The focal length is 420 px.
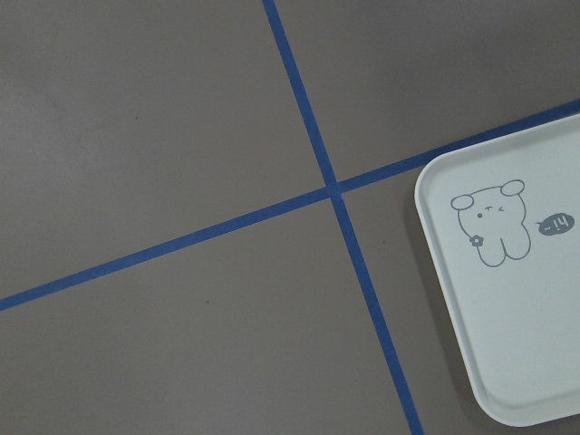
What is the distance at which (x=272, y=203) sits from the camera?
36.1cm

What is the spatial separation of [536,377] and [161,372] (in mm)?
308

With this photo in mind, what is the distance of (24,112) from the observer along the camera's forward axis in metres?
0.385

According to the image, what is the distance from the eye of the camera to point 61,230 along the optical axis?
37.8 centimetres

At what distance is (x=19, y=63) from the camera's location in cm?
38.8

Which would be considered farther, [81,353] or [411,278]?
[81,353]

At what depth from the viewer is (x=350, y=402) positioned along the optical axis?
34.8 centimetres

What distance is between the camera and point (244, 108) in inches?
14.44

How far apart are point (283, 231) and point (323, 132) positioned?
0.298ft

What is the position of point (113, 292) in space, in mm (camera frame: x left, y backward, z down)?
(156, -371, 64)

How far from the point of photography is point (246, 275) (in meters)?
0.360

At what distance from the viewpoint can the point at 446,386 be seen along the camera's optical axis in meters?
0.341

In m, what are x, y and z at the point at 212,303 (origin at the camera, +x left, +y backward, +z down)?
(0.067, -0.362, 0.072)

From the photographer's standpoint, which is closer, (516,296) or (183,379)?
(516,296)

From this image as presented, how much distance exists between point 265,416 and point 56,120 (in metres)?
0.321

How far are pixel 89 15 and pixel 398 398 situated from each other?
431 mm

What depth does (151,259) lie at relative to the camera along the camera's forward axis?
36.9 cm

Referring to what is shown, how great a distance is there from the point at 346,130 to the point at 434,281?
5.70 inches

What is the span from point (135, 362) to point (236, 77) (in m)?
0.264

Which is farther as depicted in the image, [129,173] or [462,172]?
[129,173]

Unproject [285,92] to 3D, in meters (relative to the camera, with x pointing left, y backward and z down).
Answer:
(0.005, -0.364, -0.110)
